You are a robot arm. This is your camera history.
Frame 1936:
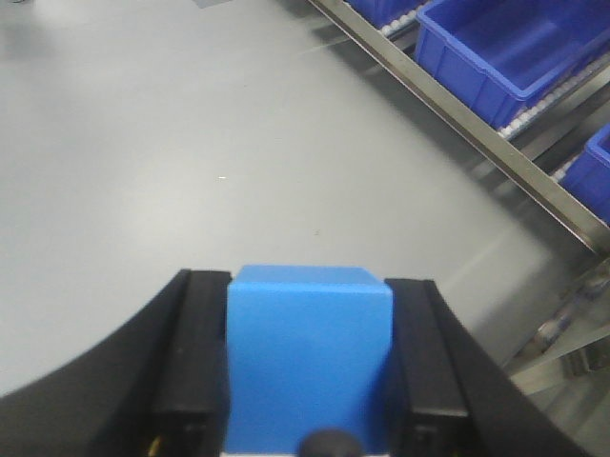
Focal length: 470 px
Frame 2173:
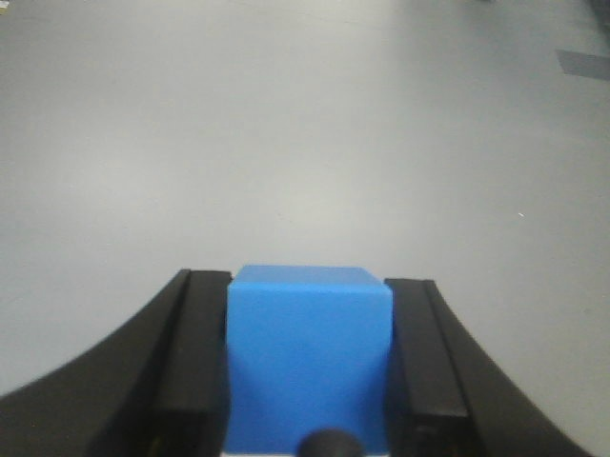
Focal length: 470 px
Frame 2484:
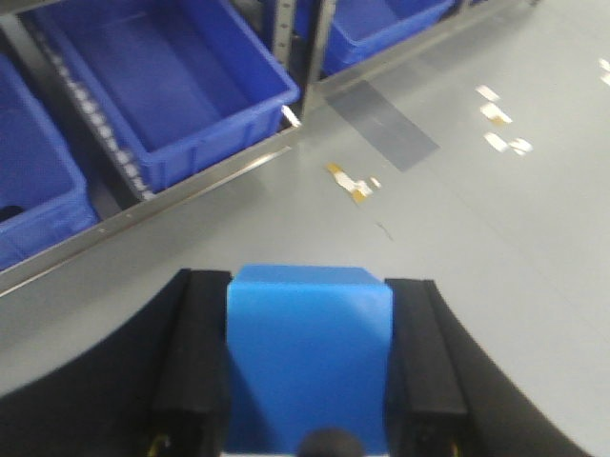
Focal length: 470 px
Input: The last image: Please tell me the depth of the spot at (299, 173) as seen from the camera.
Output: 131 centimeters
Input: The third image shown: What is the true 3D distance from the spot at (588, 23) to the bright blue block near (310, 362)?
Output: 228 centimeters
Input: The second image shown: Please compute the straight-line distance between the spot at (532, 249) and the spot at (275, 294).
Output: 136 centimeters
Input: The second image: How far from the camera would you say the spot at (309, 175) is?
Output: 133 centimeters
